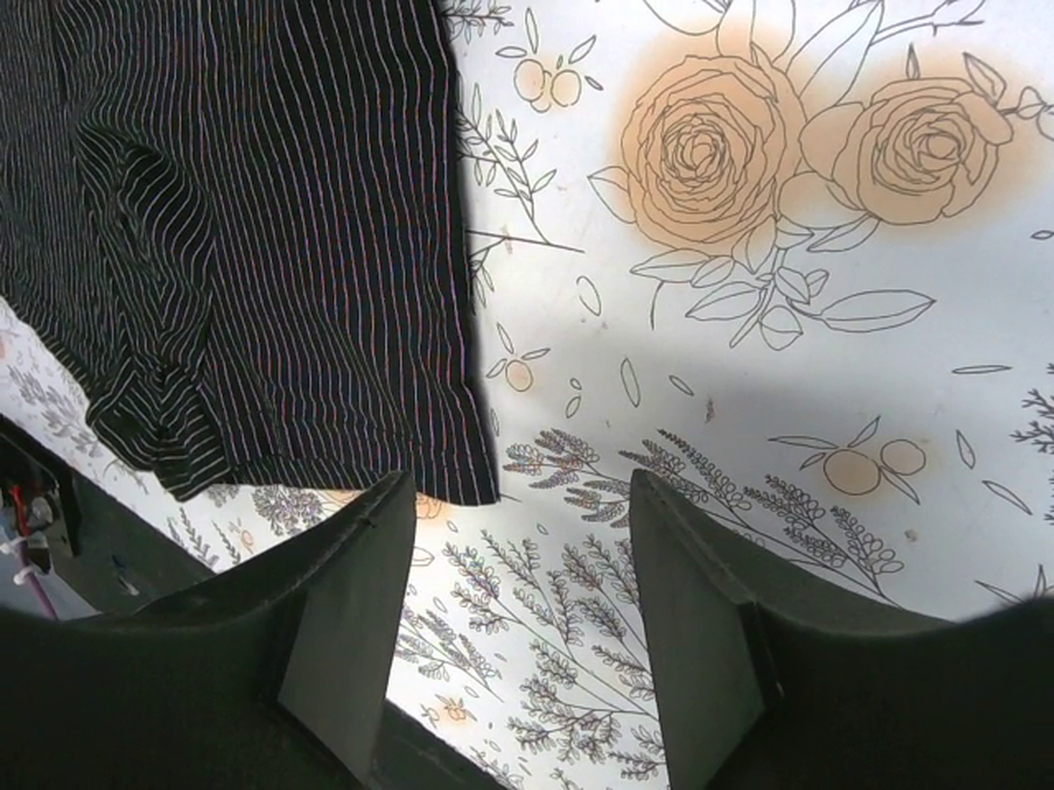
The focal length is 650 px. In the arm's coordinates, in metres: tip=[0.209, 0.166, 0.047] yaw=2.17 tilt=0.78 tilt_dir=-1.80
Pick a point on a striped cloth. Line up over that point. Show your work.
Striped cloth: at (233, 242)
Spot straight below the gripper: (596, 436)
Gap right in the picture ≈ -0.143 m
Gap up in the picture ≈ 0.046 m
Picture right, in the arm's axes = (cos(yaw), sin(yaw)) = (cos(2.17), sin(2.17)) = (-0.564, 0.826)
Picture up, in the arm's axes = (-sin(yaw), cos(yaw)) = (-0.826, -0.564)
Move = gap right · picture right + gap up · picture up = -0.143 · (-0.564, 0.826) + 0.046 · (-0.826, -0.564) = (0.043, -0.144) m
Target = tip + move = (0.209, 0.166) + (0.043, -0.144) = (0.252, 0.022) m
Length of the move = √(0.043² + (-0.144)²) = 0.150 m
Lined up before the move (within 0.02 m)? 0.150 ≥ 0.02, so no
